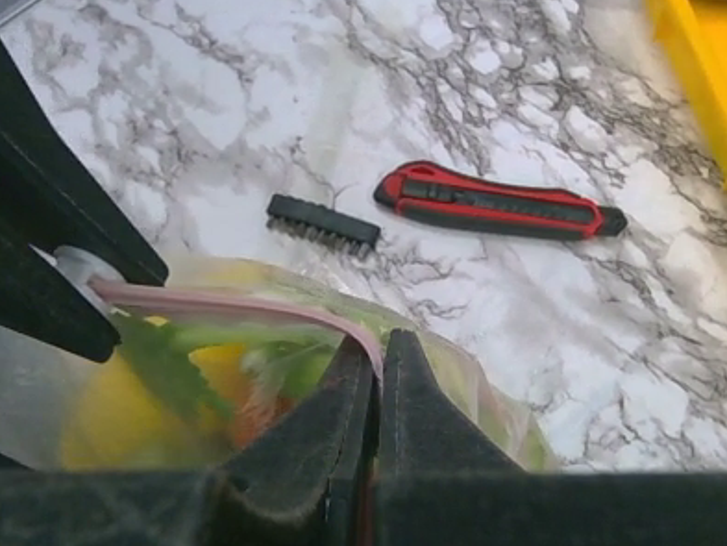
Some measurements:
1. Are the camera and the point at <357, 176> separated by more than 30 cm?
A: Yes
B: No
A
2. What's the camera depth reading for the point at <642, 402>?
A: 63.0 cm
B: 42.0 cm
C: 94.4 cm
B
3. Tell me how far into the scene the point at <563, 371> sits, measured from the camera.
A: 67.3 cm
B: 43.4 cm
B
